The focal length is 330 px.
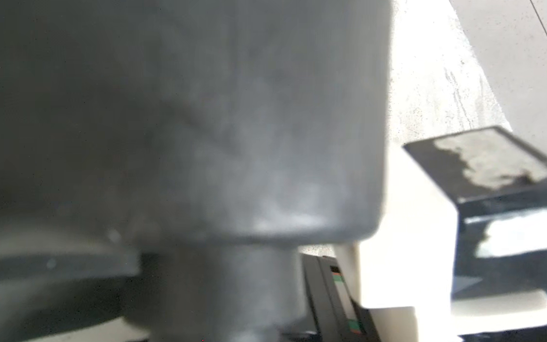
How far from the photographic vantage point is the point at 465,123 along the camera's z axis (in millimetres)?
474

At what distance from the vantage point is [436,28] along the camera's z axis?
1.556 ft

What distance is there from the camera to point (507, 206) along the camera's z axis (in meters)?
0.078

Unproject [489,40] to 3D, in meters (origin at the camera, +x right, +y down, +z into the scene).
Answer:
(0.298, -0.173, 0.547)

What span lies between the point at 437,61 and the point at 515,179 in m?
0.427

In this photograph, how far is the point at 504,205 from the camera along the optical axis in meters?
0.078

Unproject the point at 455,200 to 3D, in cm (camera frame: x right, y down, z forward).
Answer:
(3.7, 0.6, 7.7)

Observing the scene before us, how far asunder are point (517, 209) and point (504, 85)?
22.58 inches

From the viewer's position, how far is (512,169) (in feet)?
0.282

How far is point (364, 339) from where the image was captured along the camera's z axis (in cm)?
12.0

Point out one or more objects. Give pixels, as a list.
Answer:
- blurred black wheel [109,76]

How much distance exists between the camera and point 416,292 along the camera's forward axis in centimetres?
8.0

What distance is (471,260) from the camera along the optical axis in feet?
0.266
